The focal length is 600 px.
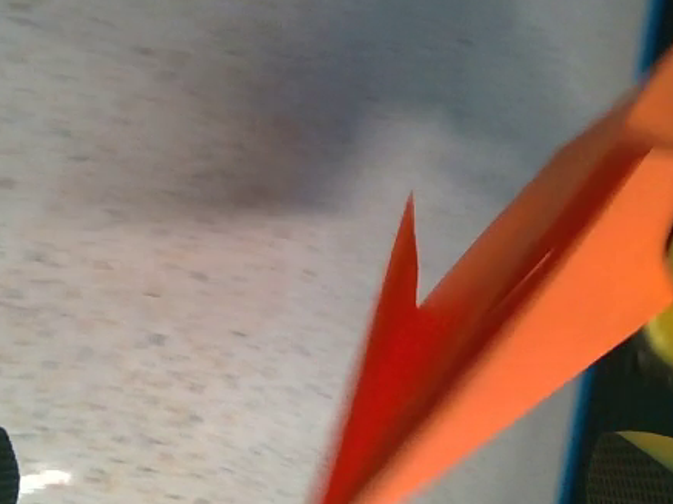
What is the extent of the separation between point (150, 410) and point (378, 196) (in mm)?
148

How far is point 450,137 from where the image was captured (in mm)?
343

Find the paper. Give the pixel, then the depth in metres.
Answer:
(524, 316), 0.146 metres

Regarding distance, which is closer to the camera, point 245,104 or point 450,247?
point 245,104

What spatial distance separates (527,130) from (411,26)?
174mm

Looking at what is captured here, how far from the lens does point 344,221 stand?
0.27m

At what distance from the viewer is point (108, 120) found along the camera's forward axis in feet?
0.56

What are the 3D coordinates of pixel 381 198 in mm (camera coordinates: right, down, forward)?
(21, -26, 296)

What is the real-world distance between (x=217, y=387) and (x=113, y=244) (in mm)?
75

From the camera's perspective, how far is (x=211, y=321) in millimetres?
218

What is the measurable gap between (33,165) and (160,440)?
0.10m

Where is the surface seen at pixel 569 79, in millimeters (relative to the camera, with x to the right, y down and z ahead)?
(186, -139, 490)

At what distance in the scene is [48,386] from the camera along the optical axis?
0.17 metres

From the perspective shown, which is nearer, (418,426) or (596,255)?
(418,426)

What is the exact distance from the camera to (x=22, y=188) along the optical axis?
0.505 ft

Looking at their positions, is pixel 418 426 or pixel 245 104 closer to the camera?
pixel 418 426

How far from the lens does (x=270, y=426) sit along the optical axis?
256 millimetres

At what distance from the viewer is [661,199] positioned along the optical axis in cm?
16.5
